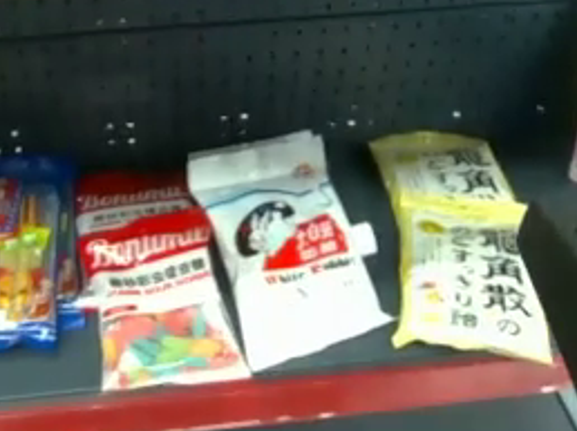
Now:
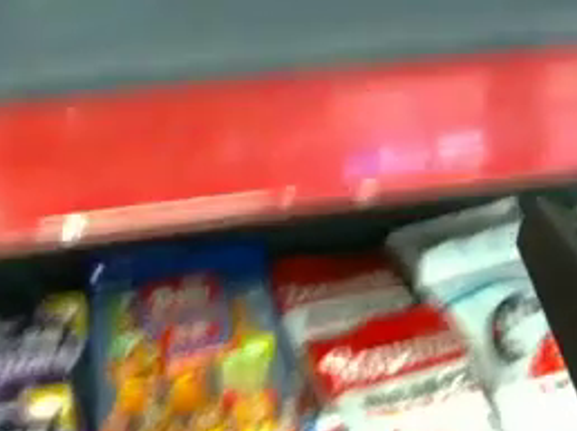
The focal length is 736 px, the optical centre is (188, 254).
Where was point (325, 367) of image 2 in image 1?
[86, 254]
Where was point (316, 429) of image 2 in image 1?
[73, 305]
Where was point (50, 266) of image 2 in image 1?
out of view
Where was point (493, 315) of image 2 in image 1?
[243, 219]
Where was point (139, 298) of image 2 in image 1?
out of view
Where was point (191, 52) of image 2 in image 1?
out of view
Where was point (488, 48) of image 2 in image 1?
out of view
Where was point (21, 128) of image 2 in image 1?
out of view
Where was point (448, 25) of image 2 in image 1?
out of view
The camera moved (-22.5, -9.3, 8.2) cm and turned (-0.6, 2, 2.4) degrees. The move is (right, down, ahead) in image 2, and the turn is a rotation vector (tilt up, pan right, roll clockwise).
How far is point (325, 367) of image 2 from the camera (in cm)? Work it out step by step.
Same point in image 1: (86, 254)
Lens distortion: small
Without the rotation = (86, 254) rotated by (0.6, -2, -2.4) degrees = (60, 251)
Disparity in x = 60 - 325 = -265 px
Pixels from centre = 60 - 188 = -128 px
Depth = (focal length · move right - pixels from centre · move ahead) / disparity = (736 · (-22.5) - (-128) · 8.2) / (-265) = (-16560 - (-1049.6)) / (-265) = -15510.4 / (-265) = 58.5 cm
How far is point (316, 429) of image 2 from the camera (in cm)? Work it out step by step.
Same point in image 1: (73, 305)
Lens distortion: small
Without the rotation = (73, 305) rotated by (0.6, -2, -2.4) degrees = (49, 303)
Disparity in x = 49 - 316 = -267 px
Pixels from centre = 49 - 188 = -139 px
Depth = (focal length · move right - pixels from centre · move ahead) / disparity = (736 · (-22.5) - (-139) · 8.2) / (-267) = (-16560 - (-1139.8)) / (-267) = -15420.2 / (-267) = 57.8 cm
